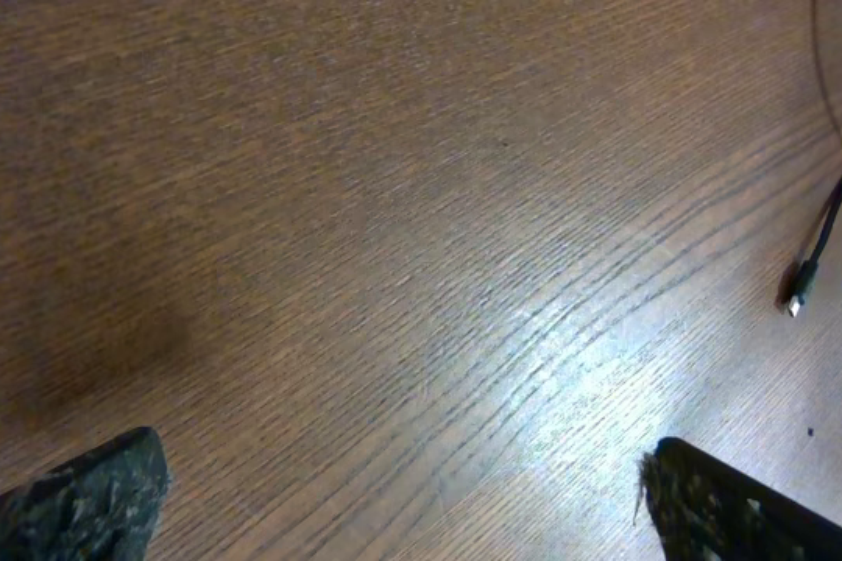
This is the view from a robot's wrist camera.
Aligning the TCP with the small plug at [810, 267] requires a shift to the right.
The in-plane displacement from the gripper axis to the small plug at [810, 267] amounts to 18.5 centimeters right and 2.5 centimeters down.
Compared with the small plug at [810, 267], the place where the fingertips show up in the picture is lower.
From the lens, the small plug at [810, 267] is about 23.6 centimeters away.
